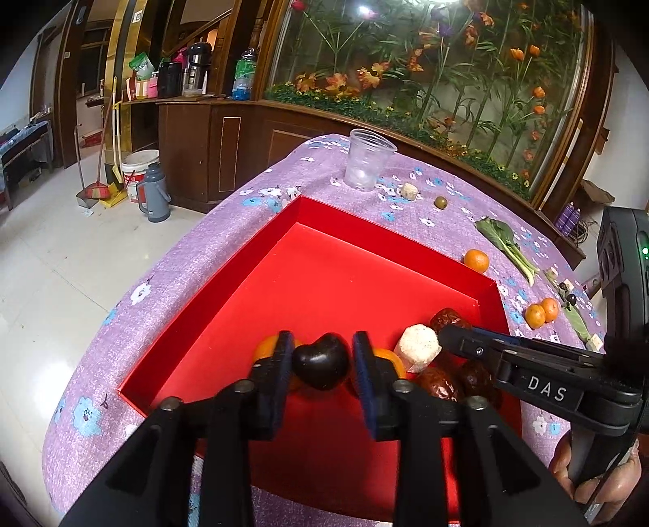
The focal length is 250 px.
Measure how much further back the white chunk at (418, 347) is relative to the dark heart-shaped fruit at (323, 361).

2.0 inches

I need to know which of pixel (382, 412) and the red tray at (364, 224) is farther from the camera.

the red tray at (364, 224)

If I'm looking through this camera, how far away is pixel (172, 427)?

2.1 inches

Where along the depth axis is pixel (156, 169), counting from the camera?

44.2 inches

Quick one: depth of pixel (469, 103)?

37.3 inches

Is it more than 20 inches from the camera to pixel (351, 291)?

no

